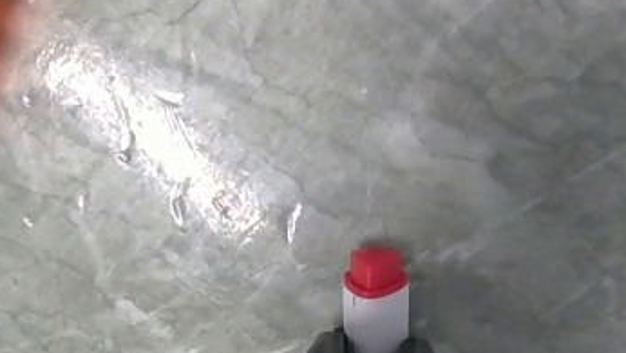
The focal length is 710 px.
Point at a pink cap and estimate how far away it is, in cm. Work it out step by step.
Position in the image: (377, 274)
Edges: (348, 272), (404, 272)
Size in pixels = 404 − 348 = 56 px
True size ≈ 1.1 cm
Distance = focal length × true size ÷ size in pixels = 710 × 1.1 ÷ 56 = 13.9 cm
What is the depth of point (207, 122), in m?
0.138
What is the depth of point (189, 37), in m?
0.132
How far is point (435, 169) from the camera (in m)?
0.139
